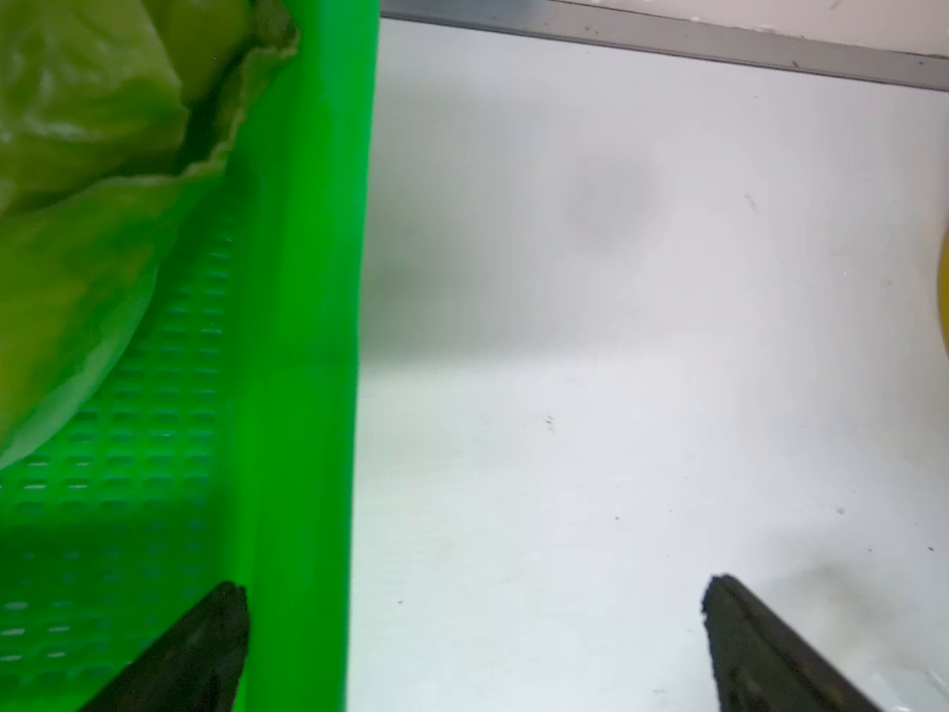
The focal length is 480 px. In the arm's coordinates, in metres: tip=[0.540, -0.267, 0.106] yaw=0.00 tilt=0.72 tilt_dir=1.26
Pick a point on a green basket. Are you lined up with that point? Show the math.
Green basket: at (189, 485)
Going straight down, the gripper lands at: (411, 525)
Offset right in the picture ≈ -0.076 m
Offset up in the picture ≈ 0.015 m
Picture right, in the arm's axes = (cos(yaw), sin(yaw)) = (cos(0.00), sin(0.00)) = (1.000, 0.000)
Picture up, in the arm's axes = (-sin(yaw), cos(yaw)) = (0.000, 1.000)
Move = offset right × picture right + offset up × picture up = -0.076 × (1.000, 0.000) + 0.015 × (0.000, 1.000) = (-0.076, 0.015) m
Goal = tip + move = (0.540, -0.267) + (-0.076, 0.015) = (0.464, -0.252) m
Length of the move = √((-0.076)² + 0.015²) = 0.077 m
Lined up (within 0.02 m)? 0.077 ≥ 0.02, so no
